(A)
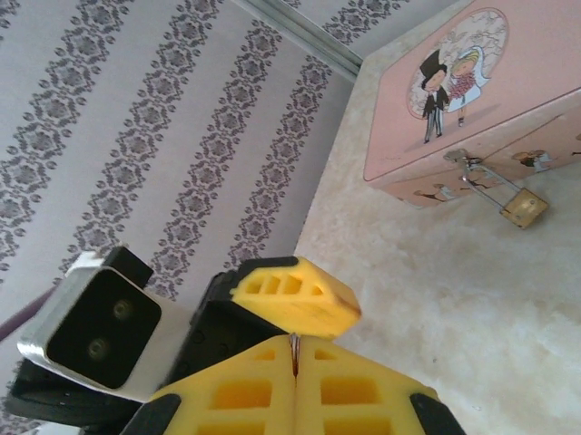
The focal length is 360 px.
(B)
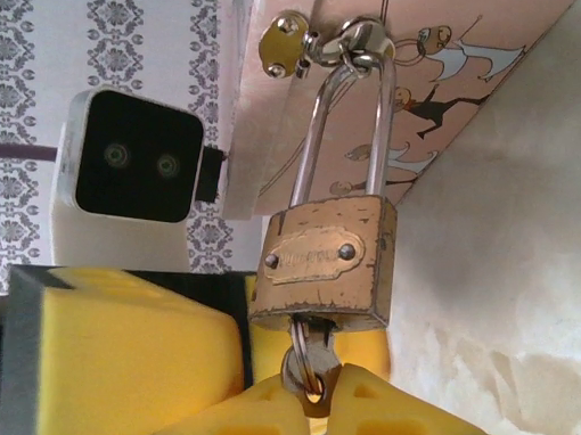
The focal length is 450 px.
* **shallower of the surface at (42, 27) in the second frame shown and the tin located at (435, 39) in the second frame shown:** The tin located at (435, 39) in the second frame shown.
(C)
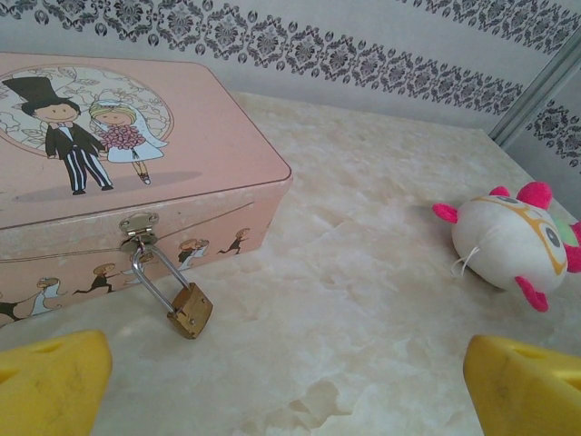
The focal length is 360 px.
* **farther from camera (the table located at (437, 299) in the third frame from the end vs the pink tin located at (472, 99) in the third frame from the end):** The table.
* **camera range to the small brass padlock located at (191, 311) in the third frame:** 24.2 cm.
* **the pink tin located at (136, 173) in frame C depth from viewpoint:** 22.3 cm.
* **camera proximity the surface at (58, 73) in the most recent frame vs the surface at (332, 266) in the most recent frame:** The surface at (58, 73) in the most recent frame.
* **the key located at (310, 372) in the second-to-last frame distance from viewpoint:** 8.3 cm.
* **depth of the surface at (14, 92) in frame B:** 60.3 cm.
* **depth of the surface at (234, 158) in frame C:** 26.5 cm.
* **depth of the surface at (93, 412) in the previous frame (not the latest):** 7.7 cm.
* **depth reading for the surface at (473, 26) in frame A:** 35.4 cm.
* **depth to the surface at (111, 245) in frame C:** 21.5 cm.
